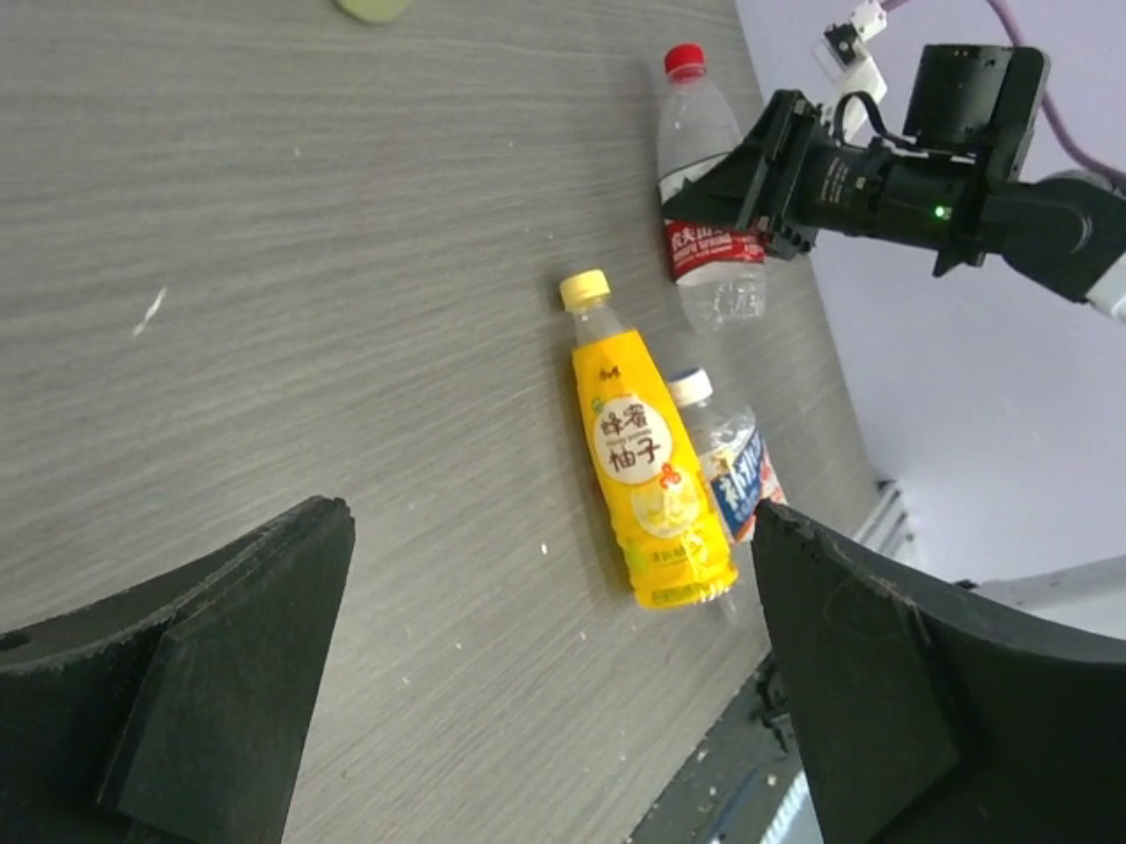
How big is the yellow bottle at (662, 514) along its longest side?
0.214 m

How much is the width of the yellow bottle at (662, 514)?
0.058 m

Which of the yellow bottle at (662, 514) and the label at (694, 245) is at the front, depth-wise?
the yellow bottle

